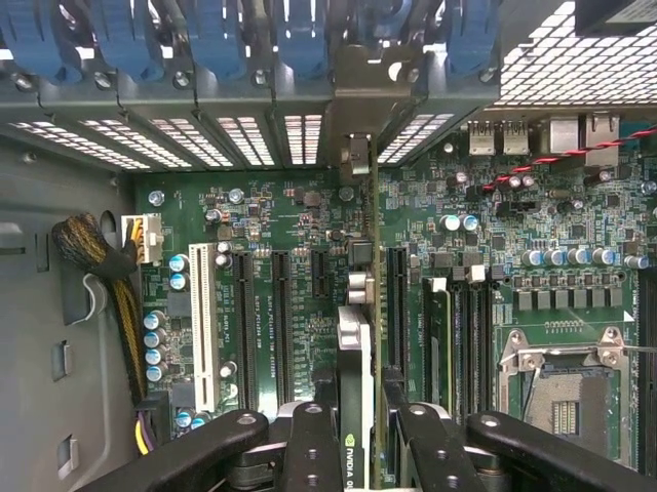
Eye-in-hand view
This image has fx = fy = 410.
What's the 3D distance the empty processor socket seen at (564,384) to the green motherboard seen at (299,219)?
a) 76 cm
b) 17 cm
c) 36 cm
b
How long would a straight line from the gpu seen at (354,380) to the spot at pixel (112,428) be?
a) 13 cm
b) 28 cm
a
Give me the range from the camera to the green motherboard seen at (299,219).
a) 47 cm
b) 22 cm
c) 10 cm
b
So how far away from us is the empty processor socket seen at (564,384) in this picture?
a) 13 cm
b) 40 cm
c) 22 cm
c
